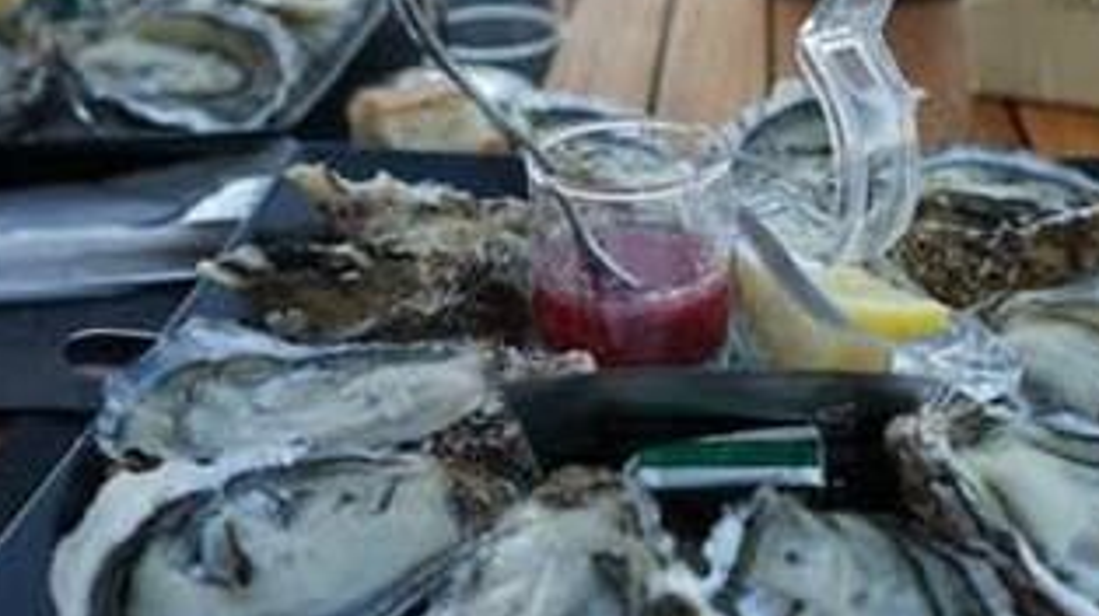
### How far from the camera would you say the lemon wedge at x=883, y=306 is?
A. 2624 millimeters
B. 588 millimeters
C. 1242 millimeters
B.

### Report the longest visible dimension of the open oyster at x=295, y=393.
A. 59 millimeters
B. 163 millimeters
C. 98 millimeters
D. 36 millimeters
C.

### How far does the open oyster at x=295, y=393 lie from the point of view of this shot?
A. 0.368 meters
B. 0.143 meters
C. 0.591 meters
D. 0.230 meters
C.

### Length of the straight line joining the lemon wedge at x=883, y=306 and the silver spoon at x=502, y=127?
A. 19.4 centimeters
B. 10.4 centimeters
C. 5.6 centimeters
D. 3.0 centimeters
B.

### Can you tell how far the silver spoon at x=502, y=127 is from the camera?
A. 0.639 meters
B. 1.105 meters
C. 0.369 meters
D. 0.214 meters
A.

